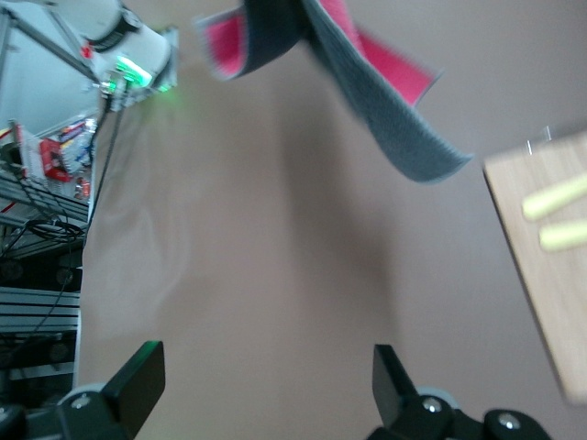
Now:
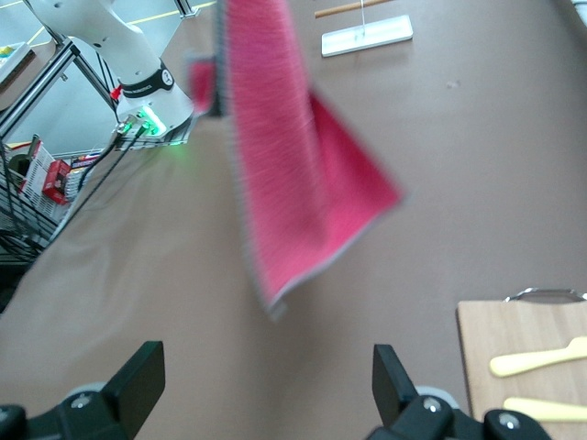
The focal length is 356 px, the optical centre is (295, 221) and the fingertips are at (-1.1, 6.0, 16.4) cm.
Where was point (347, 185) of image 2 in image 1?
[384, 79]
